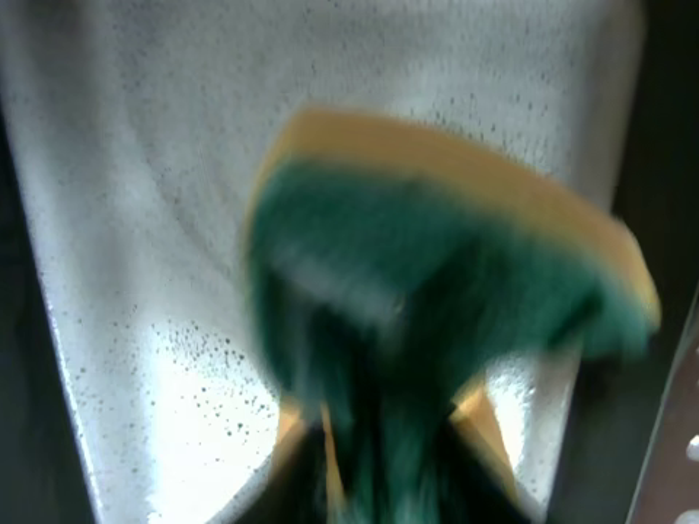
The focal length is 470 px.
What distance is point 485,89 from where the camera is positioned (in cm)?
12.8

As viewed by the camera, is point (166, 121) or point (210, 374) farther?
point (210, 374)

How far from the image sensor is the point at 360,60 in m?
0.129

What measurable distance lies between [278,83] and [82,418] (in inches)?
5.49

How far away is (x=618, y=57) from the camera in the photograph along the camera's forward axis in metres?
0.123

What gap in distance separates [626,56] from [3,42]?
17.0 cm

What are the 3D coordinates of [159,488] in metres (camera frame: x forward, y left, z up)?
(0.189, 0.074, -0.088)

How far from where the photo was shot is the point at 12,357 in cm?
15.0

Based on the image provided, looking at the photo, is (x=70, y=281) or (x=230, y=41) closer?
(x=230, y=41)

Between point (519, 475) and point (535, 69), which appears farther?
point (519, 475)

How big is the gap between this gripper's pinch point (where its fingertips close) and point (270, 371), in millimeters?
79

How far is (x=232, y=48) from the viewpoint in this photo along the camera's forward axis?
0.433 feet

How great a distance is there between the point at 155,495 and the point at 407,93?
0.581ft

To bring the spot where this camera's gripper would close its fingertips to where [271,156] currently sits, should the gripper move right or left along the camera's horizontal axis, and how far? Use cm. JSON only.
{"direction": "left", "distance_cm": 2.9}

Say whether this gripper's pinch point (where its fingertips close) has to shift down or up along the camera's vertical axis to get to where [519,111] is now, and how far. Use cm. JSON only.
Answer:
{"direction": "up", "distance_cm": 7.6}

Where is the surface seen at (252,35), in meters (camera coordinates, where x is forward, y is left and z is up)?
(0.130, 0.026, 0.061)

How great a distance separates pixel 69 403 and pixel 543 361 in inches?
6.54

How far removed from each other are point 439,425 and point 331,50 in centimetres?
10.1

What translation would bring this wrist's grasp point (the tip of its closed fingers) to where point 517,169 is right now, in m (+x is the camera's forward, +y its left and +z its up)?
(0.035, -0.041, 0.060)

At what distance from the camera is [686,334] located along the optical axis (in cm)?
14.8

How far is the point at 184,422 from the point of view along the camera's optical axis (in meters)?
0.178

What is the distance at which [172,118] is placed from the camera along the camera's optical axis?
140 millimetres

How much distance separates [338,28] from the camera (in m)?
0.127

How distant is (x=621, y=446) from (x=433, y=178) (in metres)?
0.124

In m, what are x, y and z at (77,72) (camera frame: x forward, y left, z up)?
(0.137, 0.075, 0.053)
